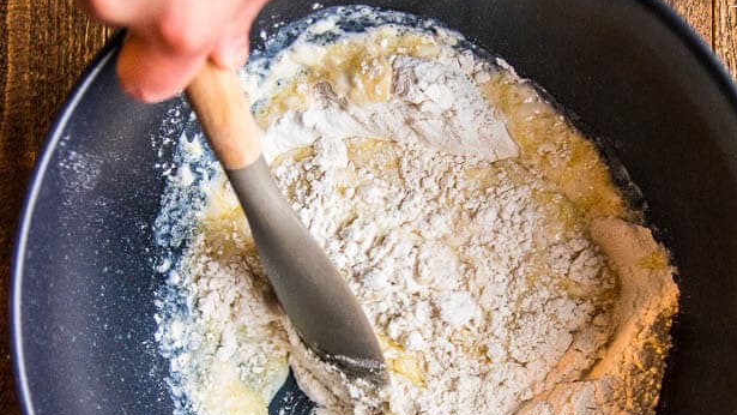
please estimate depth for the dough mixture located at x=438, y=294
Give it in cm.
58.7 centimetres

Set the gripper width for the wooden spatula handle located at x=224, y=115: how wide is it, in cm?
1.7 centimetres

